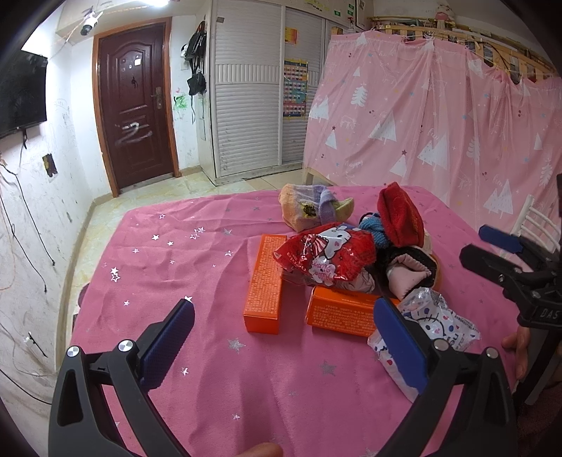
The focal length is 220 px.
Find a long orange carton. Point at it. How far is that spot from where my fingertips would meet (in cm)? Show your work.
Where the fingertips would meet: pixel (281, 295), depth ≈ 13.1 cm
Long orange carton: pixel (265, 281), depth ≈ 16.1 cm
Forward = object depth - fingertip depth = 16.1 - 13.1 = 3.0 cm
Right of the fingertips ≈ -1.2 cm
Down from the fingertips ≈ -0.3 cm
Total distance = sqrt(forward^2 + right^2 + down^2) = sqrt(3.0^2 + (-1.2)^2 + (-0.3)^2) = 3.2 cm
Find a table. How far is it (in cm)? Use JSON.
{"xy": [196, 267], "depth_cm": 20.0}
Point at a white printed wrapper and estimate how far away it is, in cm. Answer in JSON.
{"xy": [438, 323], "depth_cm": 10.2}
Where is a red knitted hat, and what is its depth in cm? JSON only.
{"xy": [400, 217], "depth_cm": 15.7}
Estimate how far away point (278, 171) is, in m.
2.407
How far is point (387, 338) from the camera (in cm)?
8.6
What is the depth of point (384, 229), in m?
0.165
